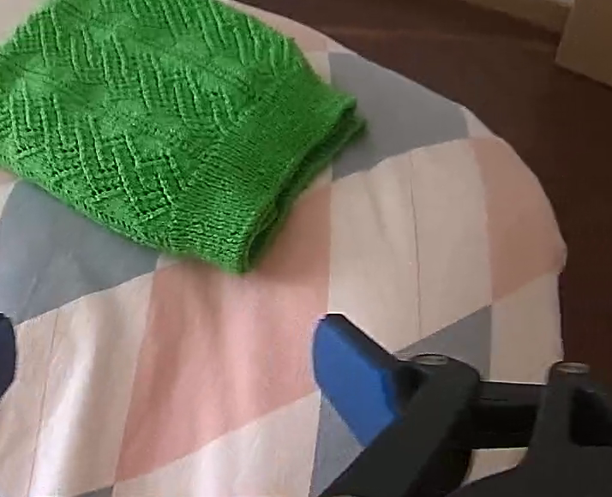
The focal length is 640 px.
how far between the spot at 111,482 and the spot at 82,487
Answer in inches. 0.7 inches
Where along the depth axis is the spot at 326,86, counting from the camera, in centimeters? 46.9 centimeters
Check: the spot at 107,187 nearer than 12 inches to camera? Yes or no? no
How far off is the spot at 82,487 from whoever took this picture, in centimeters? 35.3 centimeters
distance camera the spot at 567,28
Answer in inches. 46.1 inches
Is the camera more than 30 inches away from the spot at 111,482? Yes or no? no
